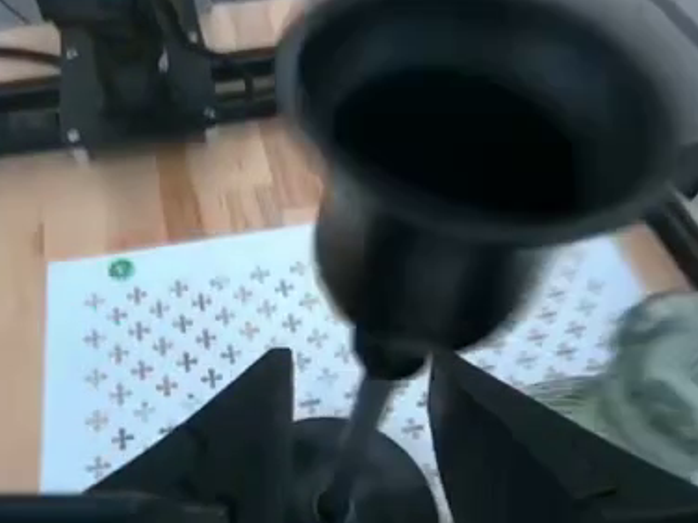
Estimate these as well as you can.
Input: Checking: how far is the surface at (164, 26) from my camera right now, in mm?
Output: 446 millimeters
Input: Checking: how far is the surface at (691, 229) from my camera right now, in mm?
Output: 456 millimeters
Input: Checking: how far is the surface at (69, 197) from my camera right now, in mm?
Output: 453 millimeters
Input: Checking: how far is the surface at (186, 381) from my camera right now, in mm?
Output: 206 millimeters
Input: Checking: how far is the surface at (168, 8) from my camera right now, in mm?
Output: 428 millimeters
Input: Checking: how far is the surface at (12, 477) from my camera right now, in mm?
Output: 329 millimeters
